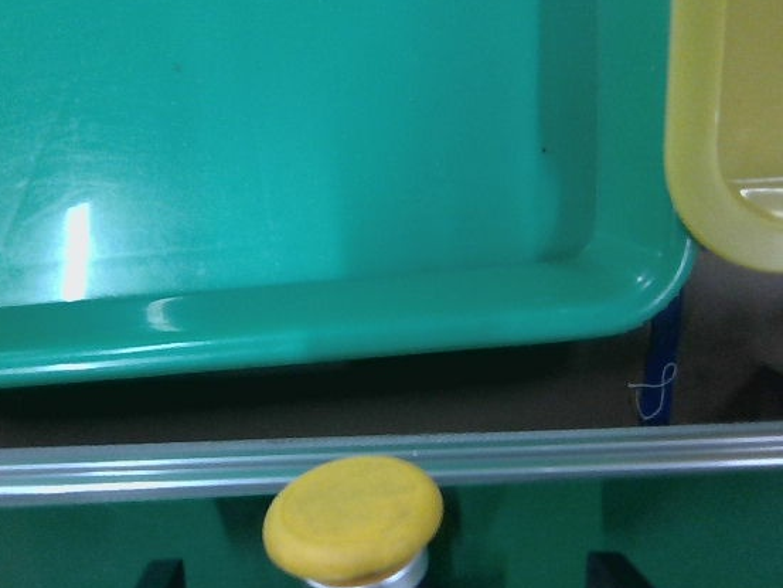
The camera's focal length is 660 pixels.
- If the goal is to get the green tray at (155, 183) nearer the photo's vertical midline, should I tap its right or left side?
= left
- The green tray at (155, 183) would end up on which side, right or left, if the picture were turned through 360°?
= left
